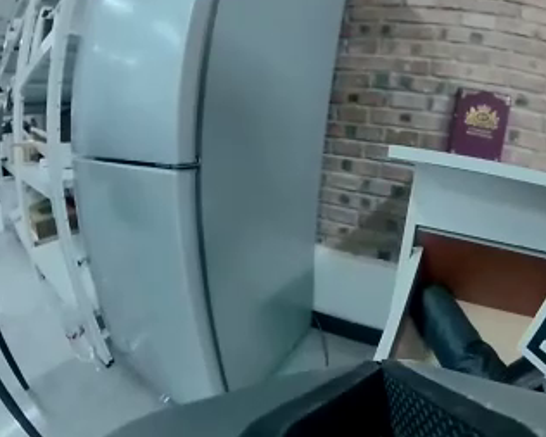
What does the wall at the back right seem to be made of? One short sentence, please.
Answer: It seems to be made of brick, or a covering that looks like brick.
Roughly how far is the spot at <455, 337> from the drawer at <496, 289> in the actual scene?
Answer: 11.3 cm
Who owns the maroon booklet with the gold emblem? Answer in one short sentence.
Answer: I can't tell from the photo who owns it.
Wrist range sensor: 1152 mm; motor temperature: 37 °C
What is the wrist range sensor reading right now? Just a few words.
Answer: 1152 mm
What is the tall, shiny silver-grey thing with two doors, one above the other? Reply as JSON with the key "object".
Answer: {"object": "refrigerator"}
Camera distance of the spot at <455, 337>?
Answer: 23.9 cm
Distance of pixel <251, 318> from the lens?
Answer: 69.4 cm
